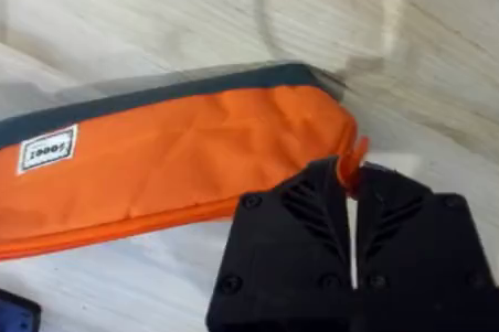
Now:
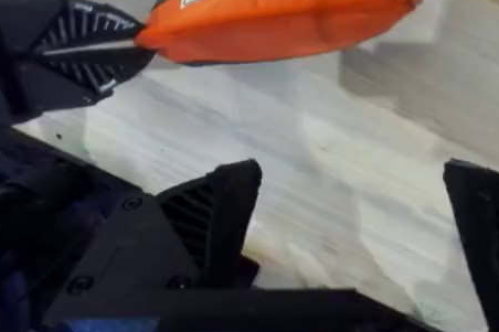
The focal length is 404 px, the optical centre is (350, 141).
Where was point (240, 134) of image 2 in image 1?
[145, 259]
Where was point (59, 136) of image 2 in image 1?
out of view
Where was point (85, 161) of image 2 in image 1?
out of view
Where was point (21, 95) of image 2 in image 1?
out of view
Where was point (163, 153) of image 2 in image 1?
[53, 273]
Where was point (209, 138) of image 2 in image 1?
[107, 261]
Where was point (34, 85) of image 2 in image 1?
out of view
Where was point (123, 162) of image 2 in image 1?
[3, 279]
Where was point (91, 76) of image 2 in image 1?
out of view
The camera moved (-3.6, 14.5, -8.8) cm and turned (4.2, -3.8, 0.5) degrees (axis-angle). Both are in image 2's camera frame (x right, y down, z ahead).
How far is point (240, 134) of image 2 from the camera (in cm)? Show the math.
Match in image 1: (145, 259)
Lens distortion: small
Without the rotation = (145, 259) rotated by (-4.2, 3.8, -0.5) degrees = (174, 289)
Disparity in y = 289 − 134 = 155 px
Pixels from centre = 289 − 141 = 148 px
Depth = (focal length × move down − pixels from centre × move ahead) / disparity = (404 × 14.5 − 148 × (-8.8)) / 155 = (5858 − (-1302.4)) / 155 = 7160.4 / 155 = 46.2 cm
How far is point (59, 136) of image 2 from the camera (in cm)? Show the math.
Match in image 1: out of view, so can't triangulate
Depth by eye ≈ 50.1 cm
